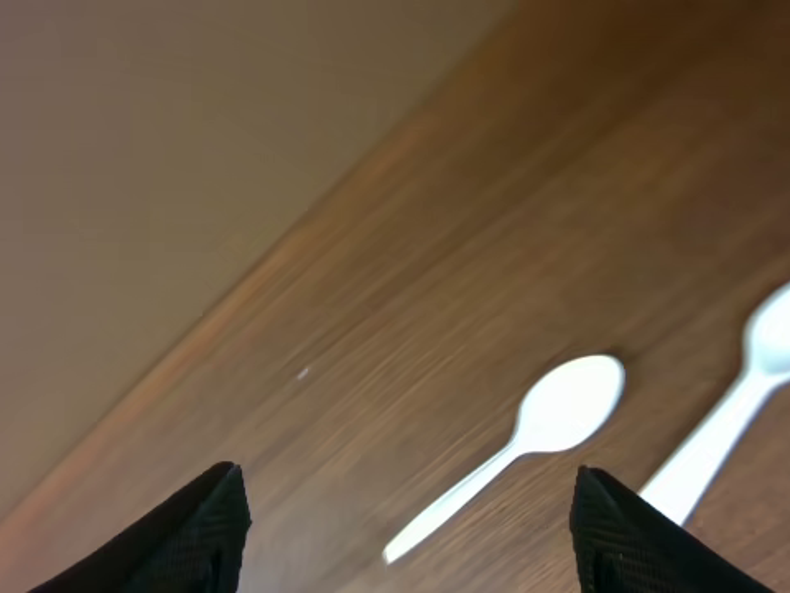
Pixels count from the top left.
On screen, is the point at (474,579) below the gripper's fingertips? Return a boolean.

true

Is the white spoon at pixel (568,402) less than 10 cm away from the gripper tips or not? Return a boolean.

false

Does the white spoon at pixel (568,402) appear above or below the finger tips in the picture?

above

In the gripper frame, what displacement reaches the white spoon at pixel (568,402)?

8.5 cm to the right, then 10.1 cm down, then 16.6 cm forward

